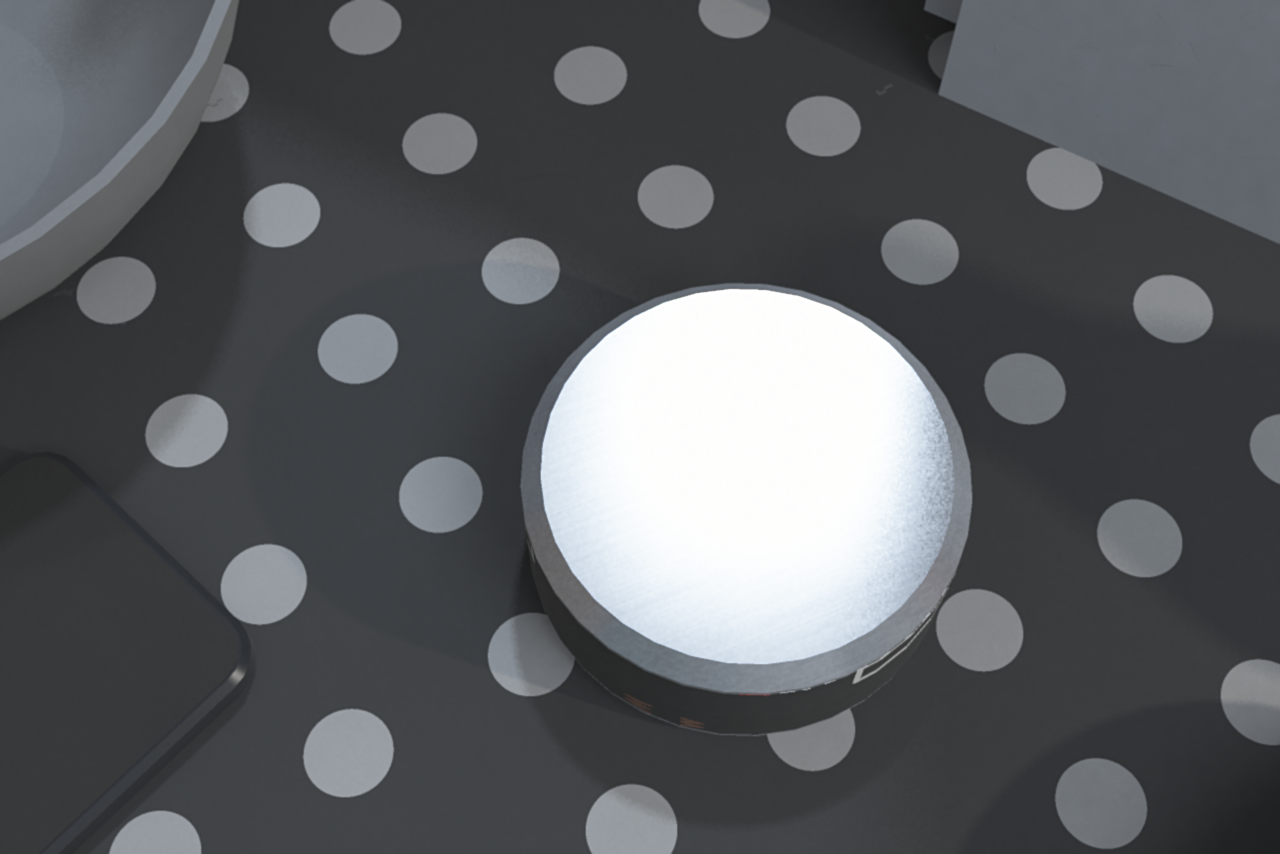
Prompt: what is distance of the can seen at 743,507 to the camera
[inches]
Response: 11.9 inches

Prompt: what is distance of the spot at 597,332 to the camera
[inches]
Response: 12.7 inches

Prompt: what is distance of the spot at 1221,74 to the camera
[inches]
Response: 13.3 inches

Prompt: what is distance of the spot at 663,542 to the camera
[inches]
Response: 11.8 inches

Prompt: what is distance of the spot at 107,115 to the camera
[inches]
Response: 14.9 inches

